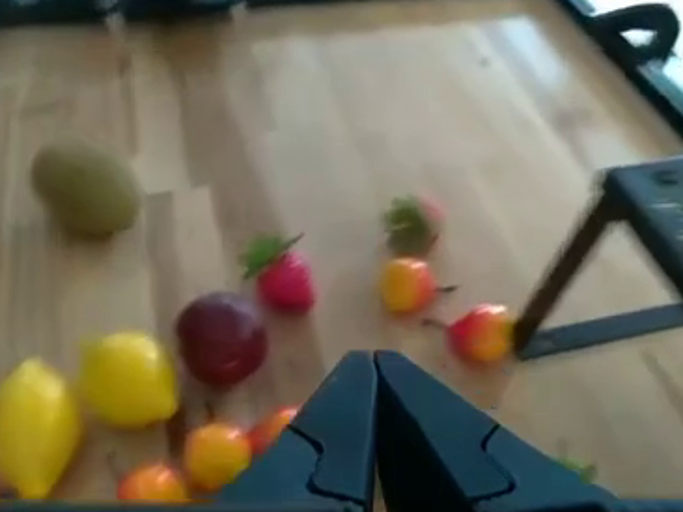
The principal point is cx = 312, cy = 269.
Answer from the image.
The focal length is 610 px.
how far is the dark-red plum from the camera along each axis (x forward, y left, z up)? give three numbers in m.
0.292, 0.051, -0.033
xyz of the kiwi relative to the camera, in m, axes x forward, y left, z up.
0.348, 0.137, 0.044
